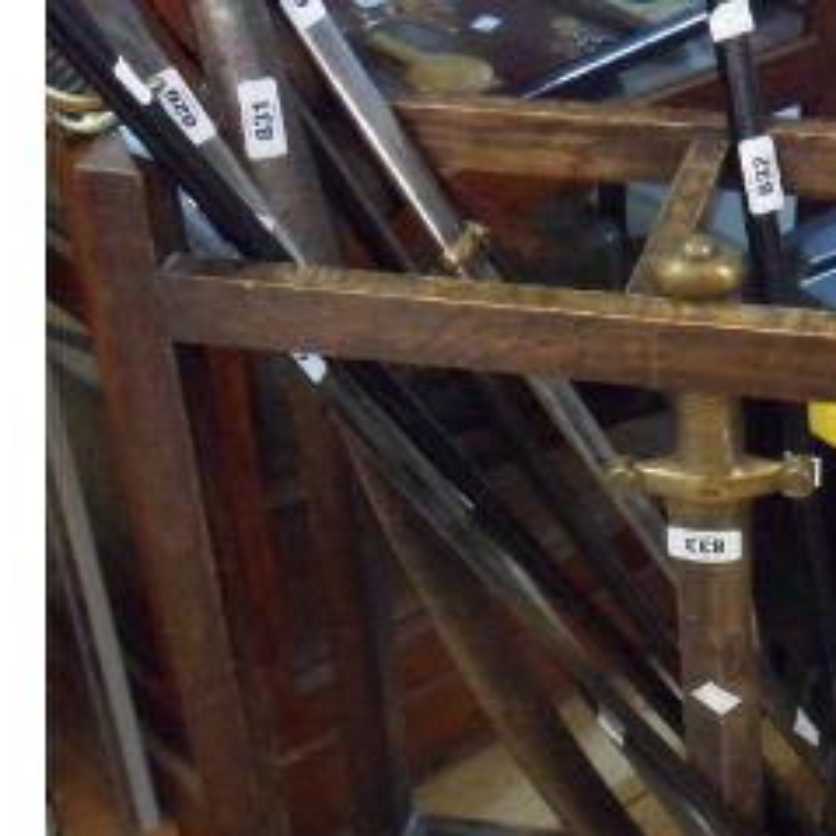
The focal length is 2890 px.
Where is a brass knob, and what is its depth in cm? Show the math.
Location: (697, 271)
Edges: (652, 274), (743, 267)
Size in the image = sqrt((743 - 652)^2 + (274 - 267)^2) = 91 px
Actual size ≈ 4.7 cm
Depth = focal length * actual size / size in the image = 2890 * 4.7 / 91 = 149.3 cm
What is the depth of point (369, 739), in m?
2.01
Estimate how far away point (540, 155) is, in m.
1.70
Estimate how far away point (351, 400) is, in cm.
164.7
